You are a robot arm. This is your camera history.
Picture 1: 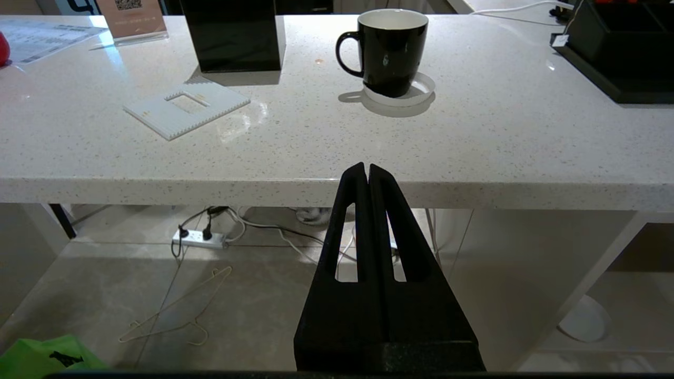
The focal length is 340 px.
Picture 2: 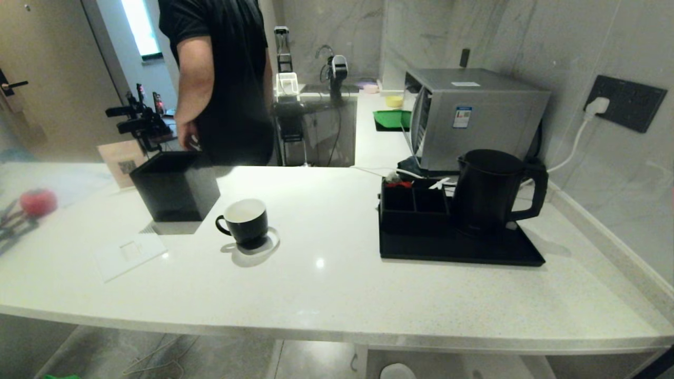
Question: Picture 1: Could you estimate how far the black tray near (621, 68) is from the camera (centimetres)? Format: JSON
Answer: {"answer_cm": 54.5}

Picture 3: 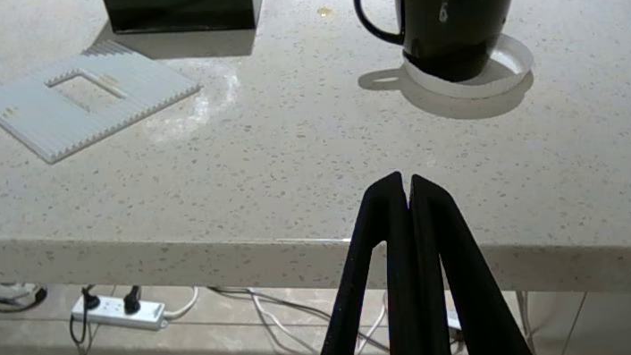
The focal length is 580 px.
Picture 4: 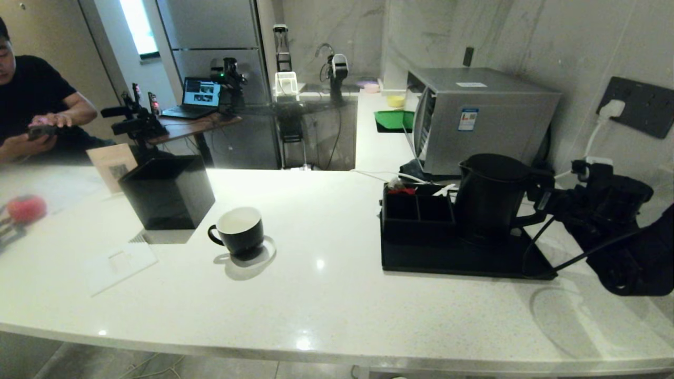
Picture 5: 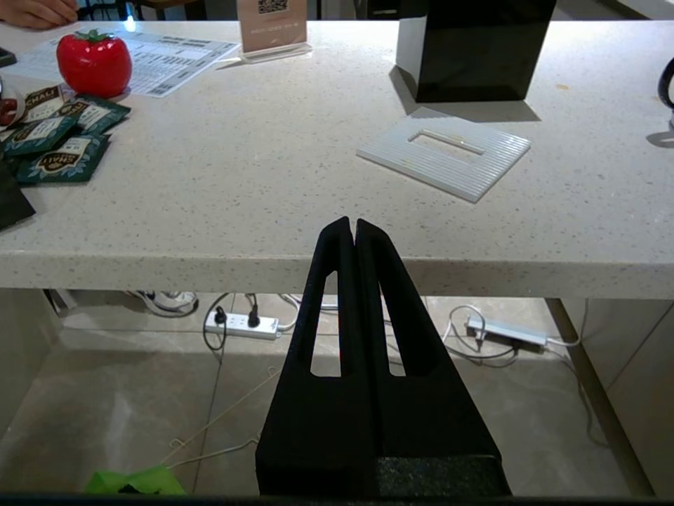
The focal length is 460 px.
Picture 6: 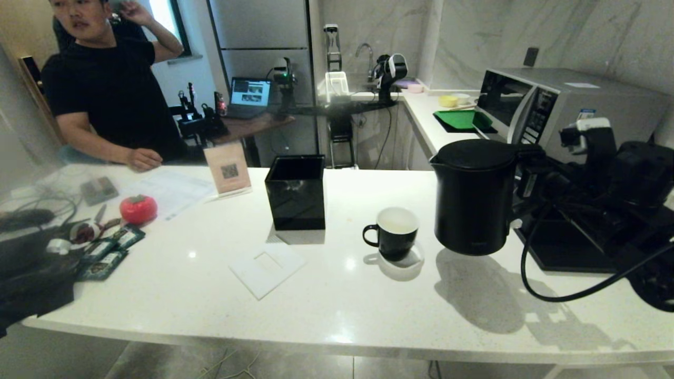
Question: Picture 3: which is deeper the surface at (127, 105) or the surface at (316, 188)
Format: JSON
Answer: {"answer": "surface at (127, 105)"}

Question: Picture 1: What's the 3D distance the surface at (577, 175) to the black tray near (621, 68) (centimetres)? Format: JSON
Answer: {"answer_cm": 31.0}

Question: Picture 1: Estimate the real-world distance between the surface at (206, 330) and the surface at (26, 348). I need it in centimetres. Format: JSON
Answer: {"answer_cm": 43.9}

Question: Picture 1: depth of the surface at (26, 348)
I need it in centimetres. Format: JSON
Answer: {"answer_cm": 71.9}

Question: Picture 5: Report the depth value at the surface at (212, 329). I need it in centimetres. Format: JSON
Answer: {"answer_cm": 126.6}

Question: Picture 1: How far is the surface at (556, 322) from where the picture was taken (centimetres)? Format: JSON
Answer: {"answer_cm": 55.7}

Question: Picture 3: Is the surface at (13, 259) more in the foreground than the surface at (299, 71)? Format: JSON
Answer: {"answer": true}

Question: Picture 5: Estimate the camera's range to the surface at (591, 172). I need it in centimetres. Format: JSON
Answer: {"answer_cm": 45.7}

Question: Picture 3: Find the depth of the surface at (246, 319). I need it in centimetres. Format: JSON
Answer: {"answer_cm": 128.3}

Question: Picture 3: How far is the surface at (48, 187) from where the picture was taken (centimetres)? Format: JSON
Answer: {"answer_cm": 40.2}

